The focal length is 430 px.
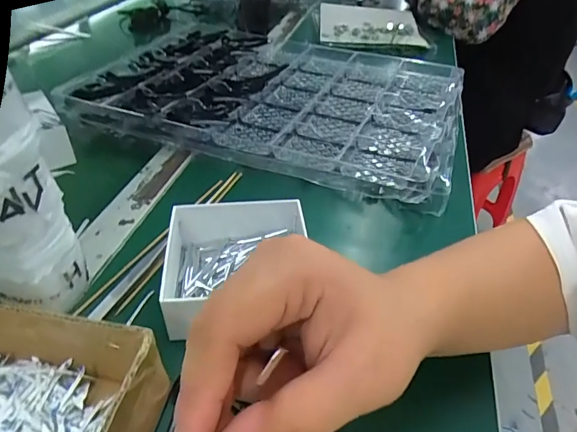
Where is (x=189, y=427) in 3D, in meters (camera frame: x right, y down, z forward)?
(-0.030, 0.064, 0.130)

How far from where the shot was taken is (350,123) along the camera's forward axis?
1.612ft

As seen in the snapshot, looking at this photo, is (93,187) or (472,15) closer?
(93,187)

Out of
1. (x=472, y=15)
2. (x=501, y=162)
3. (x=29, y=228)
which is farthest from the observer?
(x=501, y=162)

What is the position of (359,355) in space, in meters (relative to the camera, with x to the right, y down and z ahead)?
(0.025, 0.049, 0.150)

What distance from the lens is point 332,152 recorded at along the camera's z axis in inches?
17.53

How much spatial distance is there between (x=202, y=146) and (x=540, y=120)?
0.910m

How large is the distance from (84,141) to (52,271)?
267 millimetres

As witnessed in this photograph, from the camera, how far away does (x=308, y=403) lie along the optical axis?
0.462 feet

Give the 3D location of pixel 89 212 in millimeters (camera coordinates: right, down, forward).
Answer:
(-250, -5, 537)

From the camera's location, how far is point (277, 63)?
2.063 ft

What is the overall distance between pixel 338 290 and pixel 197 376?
0.182ft

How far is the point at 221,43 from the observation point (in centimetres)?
65.6

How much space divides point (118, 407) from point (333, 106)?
42.0cm

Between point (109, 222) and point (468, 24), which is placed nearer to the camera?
point (109, 222)

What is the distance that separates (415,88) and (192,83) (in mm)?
292

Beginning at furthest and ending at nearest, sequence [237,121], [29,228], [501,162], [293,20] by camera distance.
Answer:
[501,162] → [293,20] → [237,121] → [29,228]

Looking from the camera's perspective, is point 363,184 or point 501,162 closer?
point 363,184

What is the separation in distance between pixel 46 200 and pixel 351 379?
220 millimetres

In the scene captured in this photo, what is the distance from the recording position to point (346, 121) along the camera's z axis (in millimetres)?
494

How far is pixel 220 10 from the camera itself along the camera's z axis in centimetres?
94.4

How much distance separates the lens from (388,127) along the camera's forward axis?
1.570 feet

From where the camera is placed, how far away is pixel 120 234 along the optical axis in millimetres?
381
